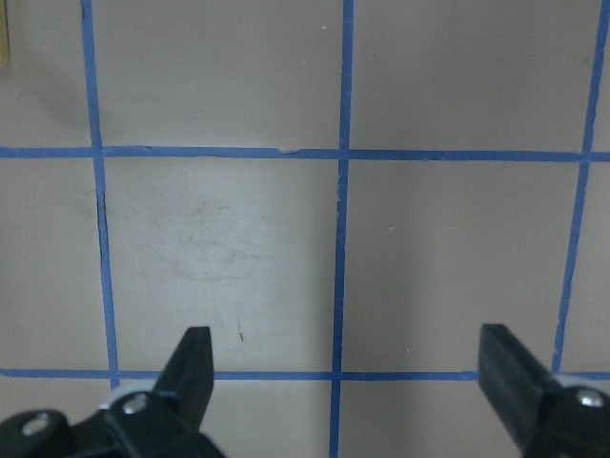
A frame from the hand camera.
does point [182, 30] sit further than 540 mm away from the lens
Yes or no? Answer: No.
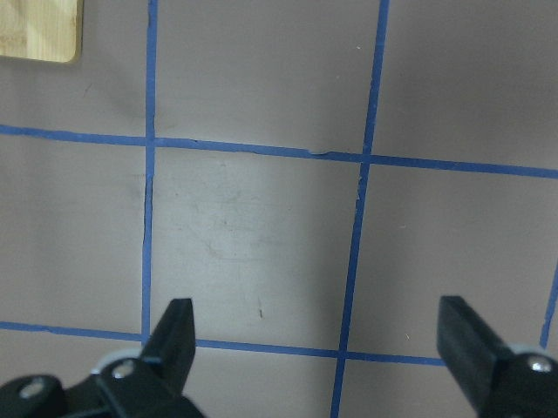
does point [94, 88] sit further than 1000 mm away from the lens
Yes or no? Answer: No.
